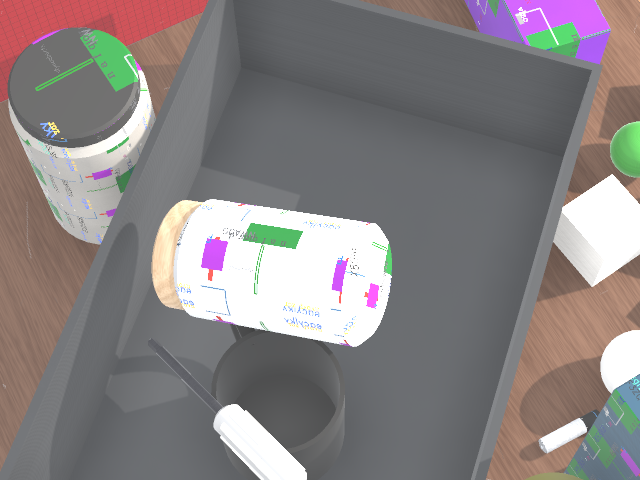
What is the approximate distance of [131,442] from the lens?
858 millimetres

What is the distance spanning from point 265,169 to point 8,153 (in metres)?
0.190

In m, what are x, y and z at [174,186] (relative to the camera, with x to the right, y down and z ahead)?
(-0.100, -0.037, 0.893)

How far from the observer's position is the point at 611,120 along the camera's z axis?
37.76 inches

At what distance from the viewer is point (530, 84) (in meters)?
0.874

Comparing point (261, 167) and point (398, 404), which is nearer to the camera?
point (398, 404)

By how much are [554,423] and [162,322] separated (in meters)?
0.273

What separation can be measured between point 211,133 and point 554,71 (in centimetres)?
25.4

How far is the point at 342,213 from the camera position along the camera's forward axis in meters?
0.927

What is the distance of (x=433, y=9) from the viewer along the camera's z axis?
39.47 inches

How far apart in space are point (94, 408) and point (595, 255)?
0.348m

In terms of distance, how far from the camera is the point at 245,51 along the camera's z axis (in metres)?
0.956

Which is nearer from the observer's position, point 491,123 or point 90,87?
point 90,87

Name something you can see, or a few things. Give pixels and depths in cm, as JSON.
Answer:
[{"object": "jar", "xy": [80, 123], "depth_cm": 78.8}]

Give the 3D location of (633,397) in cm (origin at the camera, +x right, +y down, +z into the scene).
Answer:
(15.9, 8.0, 65.8)

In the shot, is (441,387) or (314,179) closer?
(441,387)

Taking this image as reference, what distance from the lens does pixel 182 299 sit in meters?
0.778

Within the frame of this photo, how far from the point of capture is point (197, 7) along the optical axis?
1.437 meters
